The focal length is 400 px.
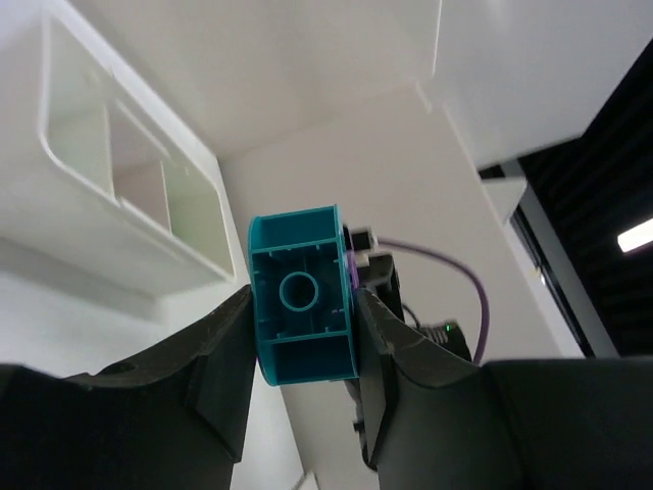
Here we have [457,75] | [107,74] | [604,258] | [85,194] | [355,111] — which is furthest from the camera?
[604,258]

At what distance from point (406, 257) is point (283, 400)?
384 mm

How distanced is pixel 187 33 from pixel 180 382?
702mm

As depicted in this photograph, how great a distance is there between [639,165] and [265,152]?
247.4cm

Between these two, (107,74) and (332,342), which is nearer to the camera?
(332,342)

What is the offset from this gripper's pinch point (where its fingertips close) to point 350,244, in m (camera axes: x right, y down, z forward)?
(0.027, -0.022, 0.239)

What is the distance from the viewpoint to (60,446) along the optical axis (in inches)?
1.51

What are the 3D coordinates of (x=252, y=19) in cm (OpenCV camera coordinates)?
(-12.3, -37.3, 64.0)

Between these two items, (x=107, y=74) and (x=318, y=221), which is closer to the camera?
(x=318, y=221)

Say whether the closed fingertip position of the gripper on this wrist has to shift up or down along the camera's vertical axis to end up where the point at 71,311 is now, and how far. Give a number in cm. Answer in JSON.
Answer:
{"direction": "down", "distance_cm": 3.4}

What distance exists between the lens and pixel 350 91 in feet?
2.915

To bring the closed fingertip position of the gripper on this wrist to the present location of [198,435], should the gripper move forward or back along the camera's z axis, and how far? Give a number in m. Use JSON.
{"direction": "back", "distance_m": 0.077}

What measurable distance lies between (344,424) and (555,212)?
3061 mm

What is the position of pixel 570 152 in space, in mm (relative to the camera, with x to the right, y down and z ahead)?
(1807, -731, 2946)

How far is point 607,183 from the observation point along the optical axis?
8.743 feet

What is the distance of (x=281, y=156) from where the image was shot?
96.0 cm

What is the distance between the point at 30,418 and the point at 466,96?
1.257 m

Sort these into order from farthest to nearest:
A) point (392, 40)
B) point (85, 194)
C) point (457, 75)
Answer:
point (457, 75) → point (392, 40) → point (85, 194)

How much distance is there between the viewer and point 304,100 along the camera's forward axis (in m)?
0.870

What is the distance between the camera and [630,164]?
2439 millimetres

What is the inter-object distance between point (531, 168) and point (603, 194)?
675mm

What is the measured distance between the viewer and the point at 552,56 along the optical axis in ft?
3.522

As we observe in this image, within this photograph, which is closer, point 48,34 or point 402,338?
point 402,338

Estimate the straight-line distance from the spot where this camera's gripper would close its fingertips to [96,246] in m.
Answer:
0.253

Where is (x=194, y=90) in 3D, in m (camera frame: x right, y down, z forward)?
(-0.252, -0.301, 0.745)

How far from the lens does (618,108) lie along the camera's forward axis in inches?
95.40

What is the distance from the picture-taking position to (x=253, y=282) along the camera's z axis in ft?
0.438
